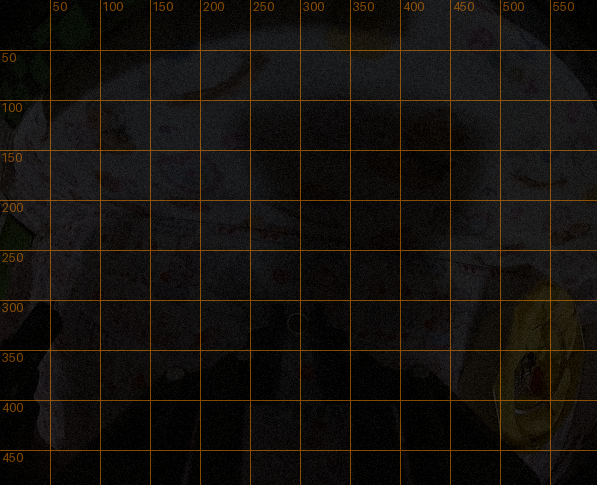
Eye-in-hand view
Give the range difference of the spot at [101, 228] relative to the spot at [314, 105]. 11 centimeters
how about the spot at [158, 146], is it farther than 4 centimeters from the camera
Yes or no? yes
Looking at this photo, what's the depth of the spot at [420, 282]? 13 centimeters
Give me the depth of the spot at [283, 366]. 12 centimeters
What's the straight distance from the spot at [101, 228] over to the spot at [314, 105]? 22 centimeters
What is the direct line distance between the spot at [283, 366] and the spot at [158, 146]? 13 centimeters
